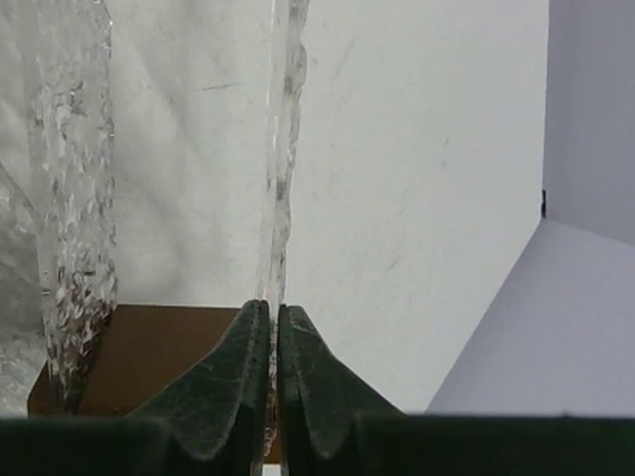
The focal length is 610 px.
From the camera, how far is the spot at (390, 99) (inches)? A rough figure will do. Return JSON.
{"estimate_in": 14}
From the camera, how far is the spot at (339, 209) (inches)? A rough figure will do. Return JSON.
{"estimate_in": 13}
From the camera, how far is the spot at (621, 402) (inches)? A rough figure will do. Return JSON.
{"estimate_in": 23}
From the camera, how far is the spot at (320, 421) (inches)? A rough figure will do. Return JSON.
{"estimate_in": 3}
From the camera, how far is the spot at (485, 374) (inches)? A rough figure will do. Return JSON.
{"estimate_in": 25}
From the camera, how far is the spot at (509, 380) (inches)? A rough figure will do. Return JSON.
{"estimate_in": 25}
